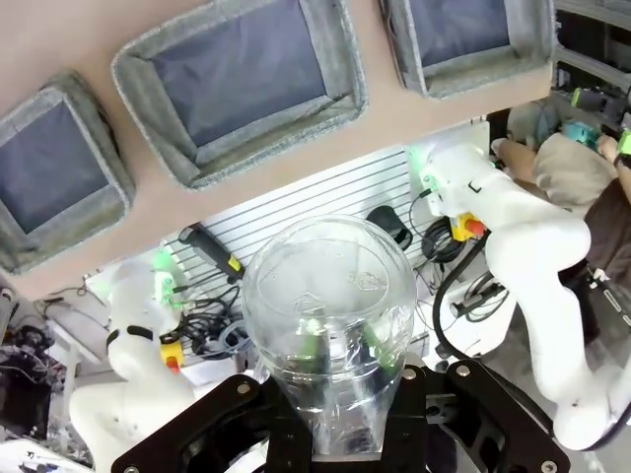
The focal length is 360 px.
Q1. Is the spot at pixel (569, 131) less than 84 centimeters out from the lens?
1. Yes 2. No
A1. 2

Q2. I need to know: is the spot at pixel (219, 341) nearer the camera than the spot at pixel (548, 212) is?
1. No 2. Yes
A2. 1

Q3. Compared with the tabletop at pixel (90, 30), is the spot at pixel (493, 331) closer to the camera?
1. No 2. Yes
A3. 1

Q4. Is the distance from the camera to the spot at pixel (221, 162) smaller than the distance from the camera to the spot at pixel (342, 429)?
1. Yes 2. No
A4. 2

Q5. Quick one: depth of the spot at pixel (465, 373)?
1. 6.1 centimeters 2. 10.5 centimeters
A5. 2

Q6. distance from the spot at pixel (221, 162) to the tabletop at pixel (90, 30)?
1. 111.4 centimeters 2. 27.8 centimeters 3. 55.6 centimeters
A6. 2

